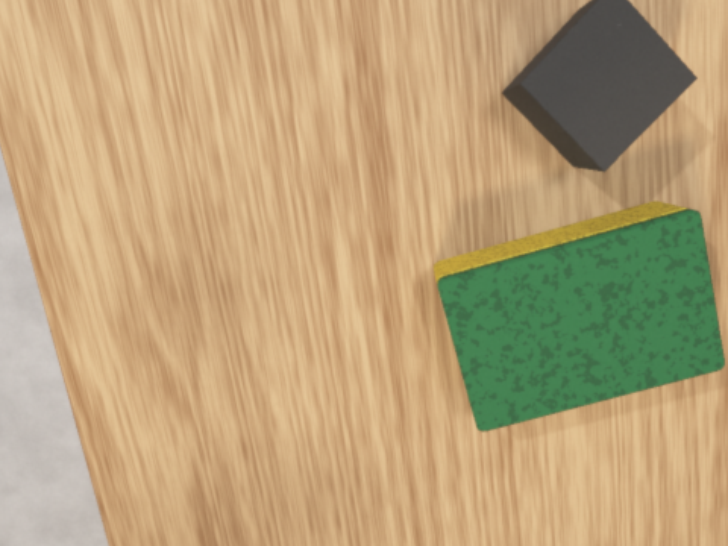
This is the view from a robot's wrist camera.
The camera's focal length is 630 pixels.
Measured in 3D, the distance from the cube at column 599, row 82 to the sponge at column 581, row 313 is 80 mm.
Looking at the cube at column 599, row 82 and pixel column 179, row 122, the one further back is pixel column 179, row 122.
From where the picture was taken, the sponge at column 581, row 313 is about 226 mm away.
Of pixel column 20, row 264 and pixel column 540, row 311, the one in front from the camera's view is pixel column 540, row 311.
The distance from the camera to pixel column 100, row 426 is 288 mm.
